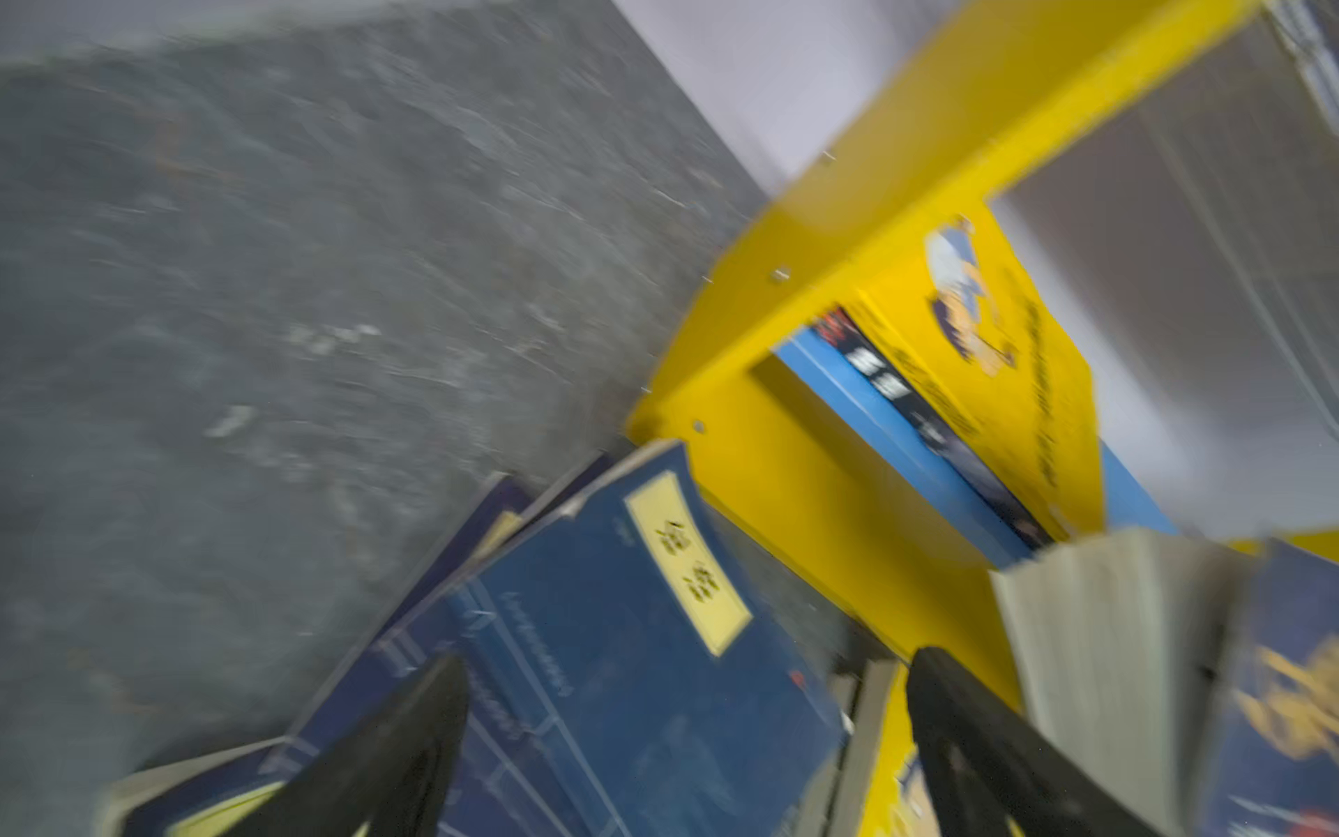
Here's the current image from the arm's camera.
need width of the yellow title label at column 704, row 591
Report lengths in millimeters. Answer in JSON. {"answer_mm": 30}
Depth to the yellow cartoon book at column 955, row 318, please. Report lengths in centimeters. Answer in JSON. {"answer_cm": 23.5}
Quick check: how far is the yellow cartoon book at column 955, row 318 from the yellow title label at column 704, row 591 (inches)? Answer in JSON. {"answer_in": 7.3}
